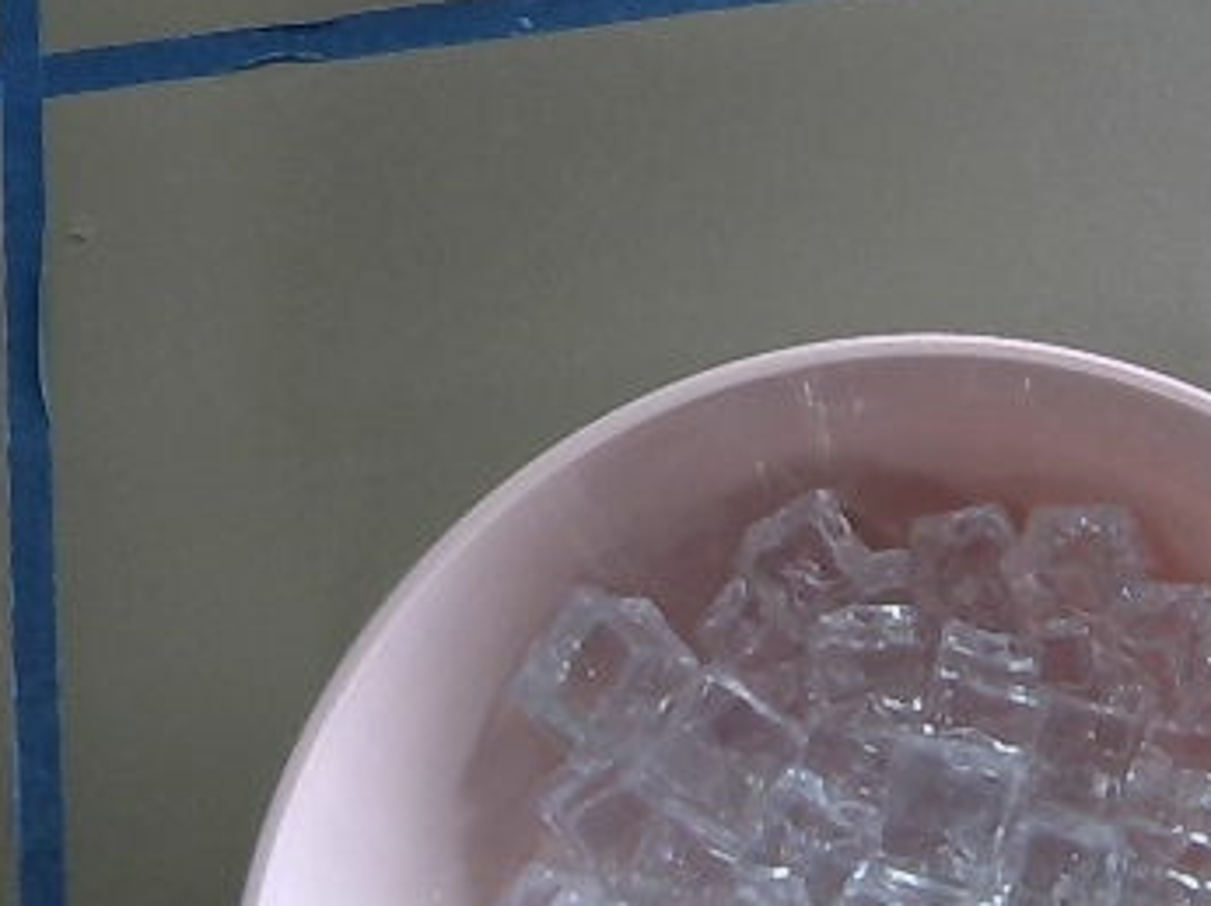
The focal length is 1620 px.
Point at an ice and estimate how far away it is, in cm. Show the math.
Pixel: (607, 662)
Edges: (548, 726), (654, 610)
Apparent size = √((654 - 548)² + (726 - 610)²) = 157 px
Actual size ≈ 2.8 cm
Distance from the camera = focal length · actual size / apparent size = 1620 · 2.8 / 157 = 28.9 cm
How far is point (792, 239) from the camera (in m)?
0.346
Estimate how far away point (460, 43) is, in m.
0.358
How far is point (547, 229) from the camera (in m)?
0.350
